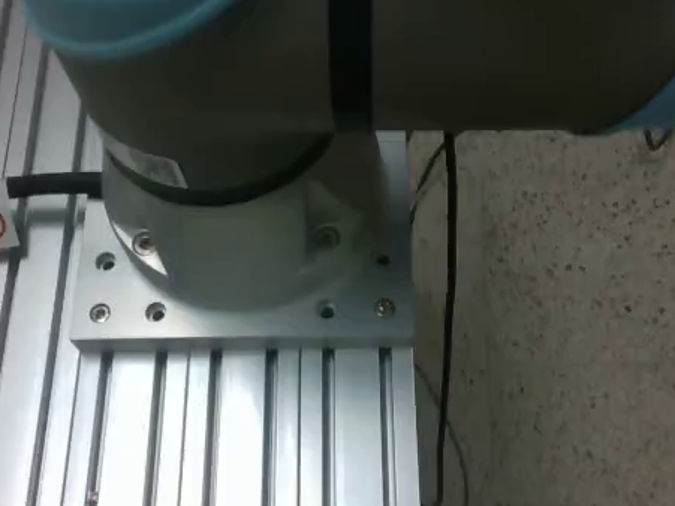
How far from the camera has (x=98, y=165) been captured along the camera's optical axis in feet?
1.80

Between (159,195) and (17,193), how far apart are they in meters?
0.14

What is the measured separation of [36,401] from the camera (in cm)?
48.1

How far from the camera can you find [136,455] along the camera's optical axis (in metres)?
0.47

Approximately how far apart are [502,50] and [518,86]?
1.8 cm

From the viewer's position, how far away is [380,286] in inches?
18.94

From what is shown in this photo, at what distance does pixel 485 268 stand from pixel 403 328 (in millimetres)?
966

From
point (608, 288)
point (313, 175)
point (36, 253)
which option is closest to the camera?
point (313, 175)

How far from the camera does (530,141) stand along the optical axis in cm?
150.7

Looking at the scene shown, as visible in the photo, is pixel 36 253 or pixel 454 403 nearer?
pixel 36 253

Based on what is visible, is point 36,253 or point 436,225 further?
point 436,225

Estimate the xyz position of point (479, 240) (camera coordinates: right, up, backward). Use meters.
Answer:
(0.220, 0.020, -1.439)

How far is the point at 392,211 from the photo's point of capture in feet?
1.65

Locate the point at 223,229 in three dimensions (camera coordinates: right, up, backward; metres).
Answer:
(-0.052, 0.011, -0.416)

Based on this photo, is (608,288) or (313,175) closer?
(313,175)

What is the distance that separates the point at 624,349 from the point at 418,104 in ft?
3.63

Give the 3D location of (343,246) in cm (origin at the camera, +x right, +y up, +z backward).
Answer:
(0.3, 0.3, -46.4)

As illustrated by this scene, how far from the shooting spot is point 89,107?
35.3 cm

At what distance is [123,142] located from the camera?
0.36 metres

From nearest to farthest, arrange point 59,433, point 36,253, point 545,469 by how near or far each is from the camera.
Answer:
point 59,433 → point 36,253 → point 545,469

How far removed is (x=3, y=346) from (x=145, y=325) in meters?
0.09

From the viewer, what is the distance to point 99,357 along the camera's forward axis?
1.605ft

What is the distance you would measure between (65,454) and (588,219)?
1.12 metres
